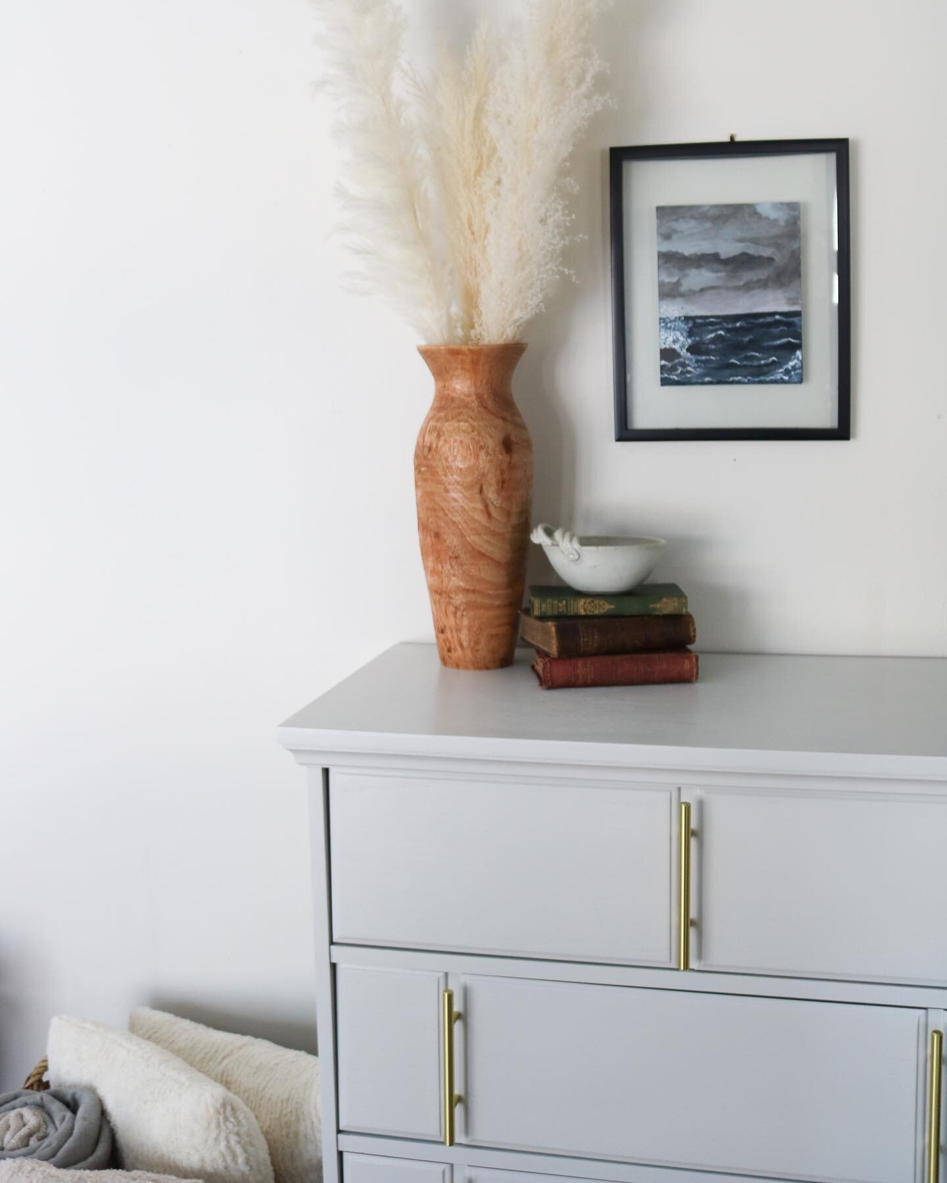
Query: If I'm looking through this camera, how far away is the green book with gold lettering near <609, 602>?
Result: The green book with gold lettering near <609, 602> sits 218.0 cm from the camera.
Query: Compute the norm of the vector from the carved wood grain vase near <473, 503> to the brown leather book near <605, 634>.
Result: distance from the carved wood grain vase near <473, 503> to the brown leather book near <605, 634> is roughly 22.1 cm
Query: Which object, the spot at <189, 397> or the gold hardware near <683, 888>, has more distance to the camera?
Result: For the spot at <189, 397> versus the gold hardware near <683, 888>, the deeper object is the spot at <189, 397>.
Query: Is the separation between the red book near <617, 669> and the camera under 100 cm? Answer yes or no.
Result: no
